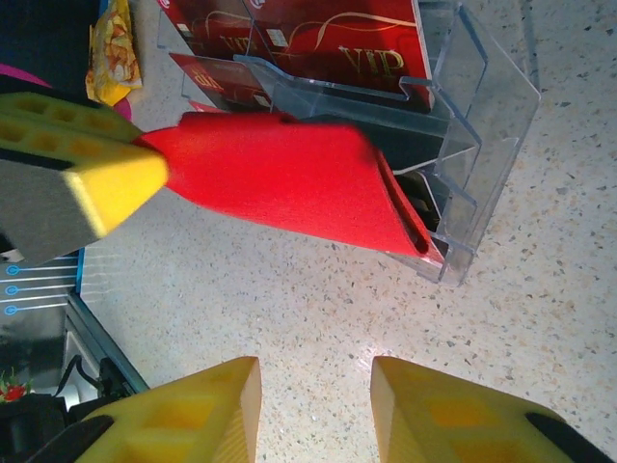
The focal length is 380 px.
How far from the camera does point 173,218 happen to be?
16.60 inches

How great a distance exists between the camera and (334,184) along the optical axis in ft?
0.409

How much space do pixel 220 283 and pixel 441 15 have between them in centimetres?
29.7

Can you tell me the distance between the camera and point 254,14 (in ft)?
0.541

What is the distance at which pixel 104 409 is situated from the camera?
67 mm

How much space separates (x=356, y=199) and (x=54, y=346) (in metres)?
0.797

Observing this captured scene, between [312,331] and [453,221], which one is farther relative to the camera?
[312,331]

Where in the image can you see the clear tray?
[488,136]

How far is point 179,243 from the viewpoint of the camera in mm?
411

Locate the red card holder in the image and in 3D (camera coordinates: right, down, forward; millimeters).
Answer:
(289, 183), at (-7, -18, 132)

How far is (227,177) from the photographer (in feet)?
0.475

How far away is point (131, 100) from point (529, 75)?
483mm

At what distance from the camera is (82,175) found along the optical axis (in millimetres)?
131

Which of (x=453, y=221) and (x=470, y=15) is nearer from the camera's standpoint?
(x=470, y=15)

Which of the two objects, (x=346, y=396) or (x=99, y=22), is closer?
(x=346, y=396)

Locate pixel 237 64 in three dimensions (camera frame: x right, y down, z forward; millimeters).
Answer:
(-35, -84, 183)

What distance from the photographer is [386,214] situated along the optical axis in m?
0.126

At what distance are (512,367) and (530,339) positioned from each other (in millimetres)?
17

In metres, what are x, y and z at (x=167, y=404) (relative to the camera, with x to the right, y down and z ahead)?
(-0.027, 0.032, 0.071)
